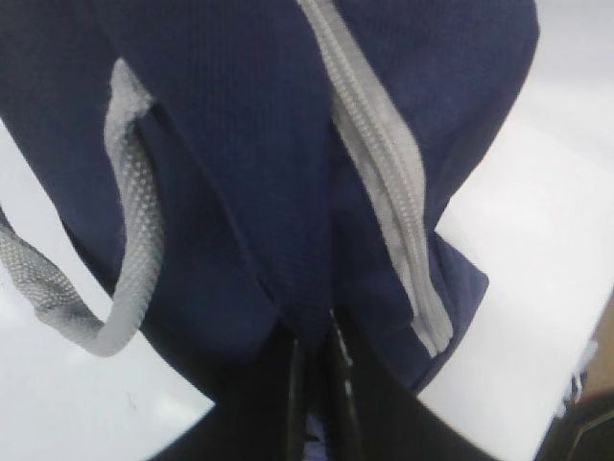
1. Is the distance from the camera to the spot at pixel 541,169 smaller than the distance from the camera to the spot at pixel 428,430? Answer yes or no.
no
2. From this vantage point, how far off is the spot at pixel 468,226? Answer in m.
about 0.307 metres
3. If you measured straight from the spot at pixel 61,432 to the spot at pixel 468,226 with a ruler, what would you get? Answer in m.
about 0.287 metres
4. Guess how far the spot at pixel 61,432 is from the lens. Answer in m.
about 0.296 metres
